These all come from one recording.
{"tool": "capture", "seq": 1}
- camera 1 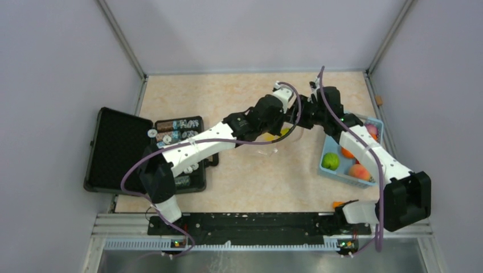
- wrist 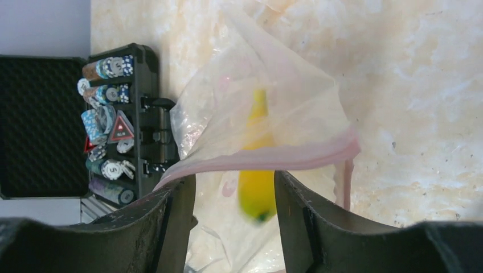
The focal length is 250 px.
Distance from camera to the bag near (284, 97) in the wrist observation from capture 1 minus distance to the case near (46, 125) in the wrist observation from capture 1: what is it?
around -24.3 cm
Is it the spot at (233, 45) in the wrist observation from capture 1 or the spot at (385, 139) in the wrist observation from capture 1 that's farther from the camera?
the spot at (233, 45) in the wrist observation from capture 1
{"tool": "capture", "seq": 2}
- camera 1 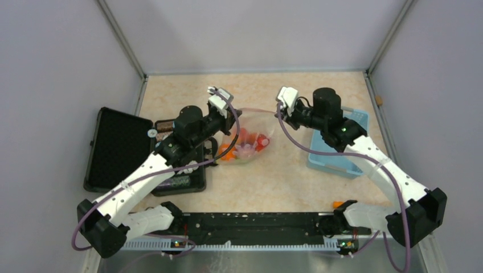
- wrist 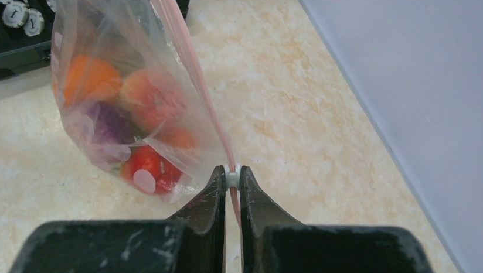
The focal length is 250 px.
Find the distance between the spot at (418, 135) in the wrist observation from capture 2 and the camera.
around 51.8 cm
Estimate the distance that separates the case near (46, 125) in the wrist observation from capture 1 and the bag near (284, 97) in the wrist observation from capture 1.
around 56.8 cm
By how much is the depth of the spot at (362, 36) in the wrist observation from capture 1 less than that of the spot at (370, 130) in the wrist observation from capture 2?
28.9 cm
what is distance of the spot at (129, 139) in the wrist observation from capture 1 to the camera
around 47.8 cm
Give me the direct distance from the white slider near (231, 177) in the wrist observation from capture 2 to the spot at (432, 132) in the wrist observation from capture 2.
around 53.0 cm
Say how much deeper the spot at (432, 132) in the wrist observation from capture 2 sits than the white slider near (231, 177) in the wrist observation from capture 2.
around 36.8 cm
